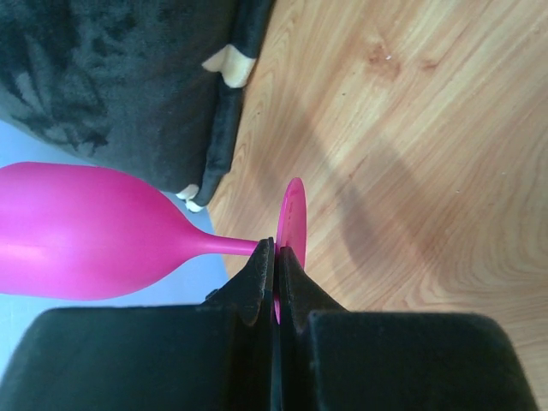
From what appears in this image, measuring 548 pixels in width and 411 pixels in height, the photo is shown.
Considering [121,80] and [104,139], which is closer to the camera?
[121,80]

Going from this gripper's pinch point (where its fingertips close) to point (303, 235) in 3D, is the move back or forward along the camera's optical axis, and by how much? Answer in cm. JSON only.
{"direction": "forward", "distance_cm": 3.5}

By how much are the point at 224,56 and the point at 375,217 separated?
0.667 ft

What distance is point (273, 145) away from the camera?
0.959 feet

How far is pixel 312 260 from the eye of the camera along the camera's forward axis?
26.0 cm

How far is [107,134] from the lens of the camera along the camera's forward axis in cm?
29.5

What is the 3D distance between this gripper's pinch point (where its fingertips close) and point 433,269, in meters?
0.08

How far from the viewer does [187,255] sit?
0.586 feet

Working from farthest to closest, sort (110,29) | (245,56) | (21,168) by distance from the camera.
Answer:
(245,56) → (110,29) → (21,168)

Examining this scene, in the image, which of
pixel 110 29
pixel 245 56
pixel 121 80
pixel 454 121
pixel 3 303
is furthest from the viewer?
pixel 3 303

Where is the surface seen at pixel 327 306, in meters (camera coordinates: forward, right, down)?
(0.083, 0.012, 0.024)

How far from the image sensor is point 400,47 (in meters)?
0.17

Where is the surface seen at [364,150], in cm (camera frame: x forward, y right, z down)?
(19.9, 5.1, -3.5)

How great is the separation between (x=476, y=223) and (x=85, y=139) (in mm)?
311

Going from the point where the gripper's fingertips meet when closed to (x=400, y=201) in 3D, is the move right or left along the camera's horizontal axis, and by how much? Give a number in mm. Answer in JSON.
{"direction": "right", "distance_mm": 66}

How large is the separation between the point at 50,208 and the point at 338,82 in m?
0.18

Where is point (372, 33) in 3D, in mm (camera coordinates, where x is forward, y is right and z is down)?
(183, 52, -97)

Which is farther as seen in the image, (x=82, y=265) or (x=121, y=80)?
(x=121, y=80)

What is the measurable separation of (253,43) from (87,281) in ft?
0.74

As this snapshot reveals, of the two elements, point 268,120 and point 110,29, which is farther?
point 268,120

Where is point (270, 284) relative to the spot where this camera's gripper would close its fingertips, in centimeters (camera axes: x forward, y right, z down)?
(-5.4, -0.2, 0.3)

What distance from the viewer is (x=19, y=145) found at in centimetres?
47.5

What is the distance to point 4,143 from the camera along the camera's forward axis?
18.45 inches

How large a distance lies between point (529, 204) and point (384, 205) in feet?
0.24

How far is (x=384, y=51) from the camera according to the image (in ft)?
0.58

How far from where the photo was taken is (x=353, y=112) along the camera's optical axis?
0.667ft

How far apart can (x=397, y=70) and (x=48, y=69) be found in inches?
9.45
